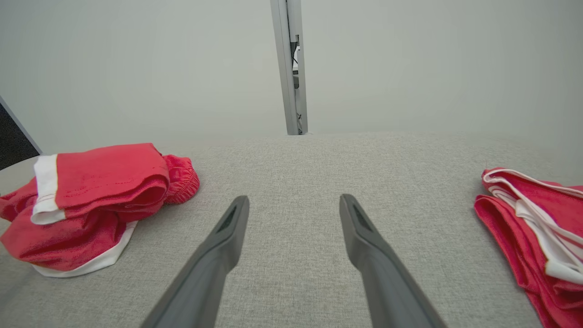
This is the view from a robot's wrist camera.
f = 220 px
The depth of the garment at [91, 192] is 18.1 cm.
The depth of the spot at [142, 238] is 21.5 cm.
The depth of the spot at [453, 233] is 19.3 cm.
